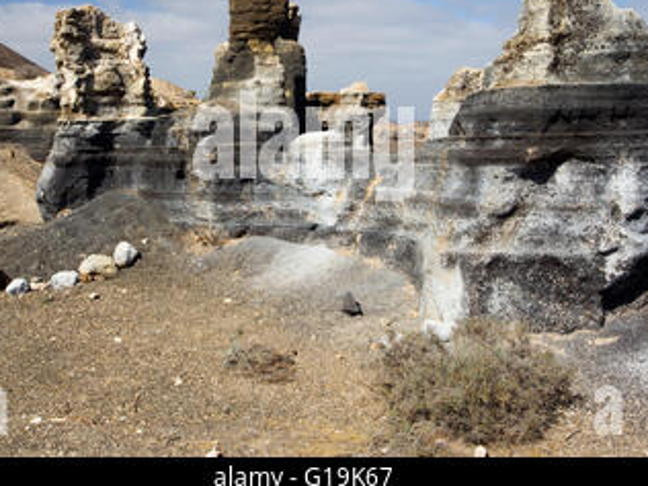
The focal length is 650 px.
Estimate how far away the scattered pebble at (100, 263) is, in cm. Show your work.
Edges: (77, 268), (117, 269)
Actual size: about 43.1 cm
Size in pixels = sqrt((117 - 77)^2 + (269 - 268)^2) = 40 px
Depth = focal length * actual size / size in pixels = 650 * 43.1 / 40 = 700.4 cm
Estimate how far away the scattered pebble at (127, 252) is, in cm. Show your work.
Edges: (125, 240), (125, 267)
Actual size: about 29.9 cm
Size in pixels = 267 - 240 = 27 px
Depth = focal length * actual size / size in pixels = 650 * 29.9 / 27 = 719.8 cm
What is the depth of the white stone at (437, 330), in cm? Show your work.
Edges: (422, 326), (453, 334)
Actual size: about 21.3 cm
Size in pixels = sqrt((453 - 422)^2 + (334 - 326)^2) = 32 px
Depth = focal length * actual size / size in pixels = 650 * 21.3 / 32 = 432.7 cm
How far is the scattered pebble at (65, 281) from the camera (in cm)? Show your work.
Edges: (48, 281), (79, 278)
Actual size: about 31.5 cm
Size in pixels = sqrt((79 - 48)^2 + (281 - 278)^2) = 31 px
Depth = focal length * actual size / size in pixels = 650 * 31.5 / 31 = 660.5 cm
